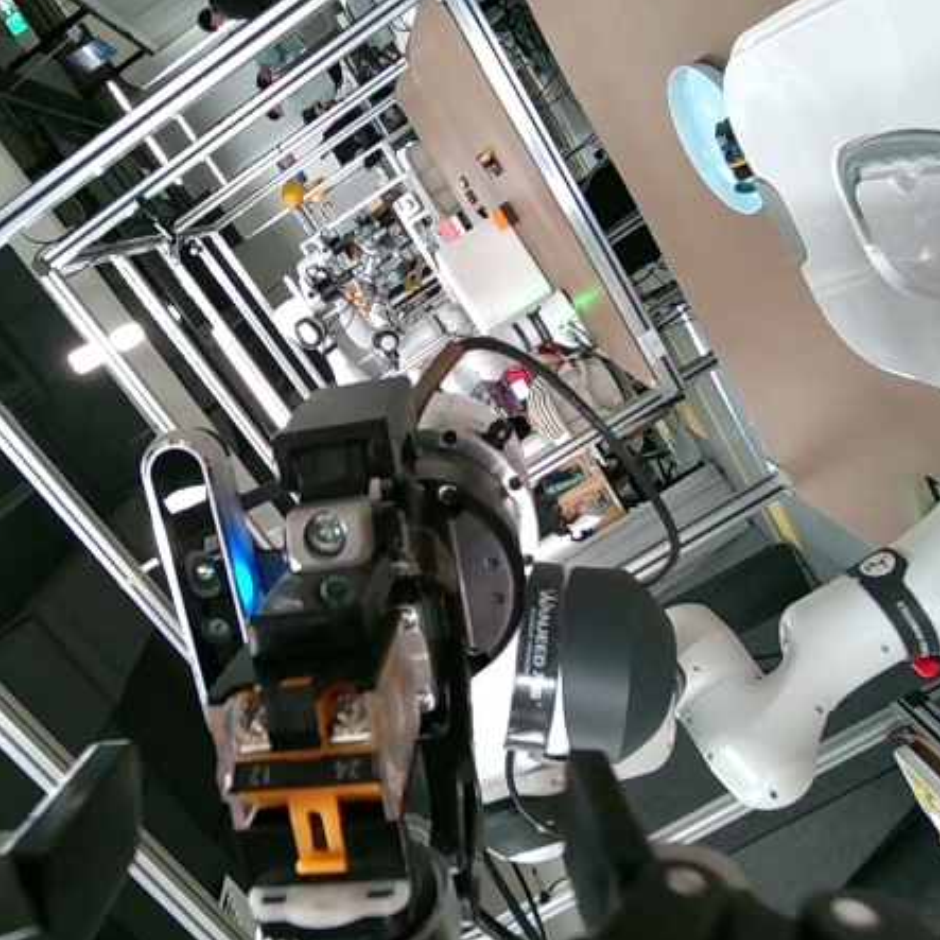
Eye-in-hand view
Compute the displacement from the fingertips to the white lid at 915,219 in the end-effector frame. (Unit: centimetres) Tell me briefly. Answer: Approximately 27.3 centimetres right, 16.1 centimetres up and 27.2 centimetres forward.
